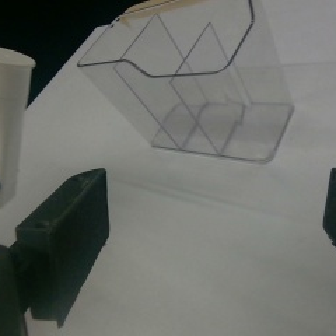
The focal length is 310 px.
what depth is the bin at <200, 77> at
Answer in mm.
165mm
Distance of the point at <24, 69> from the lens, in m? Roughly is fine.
0.16m
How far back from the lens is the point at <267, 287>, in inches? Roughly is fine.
7in
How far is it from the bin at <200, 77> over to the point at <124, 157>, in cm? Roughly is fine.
16cm
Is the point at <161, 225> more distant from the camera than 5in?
yes
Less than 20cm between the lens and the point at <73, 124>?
no
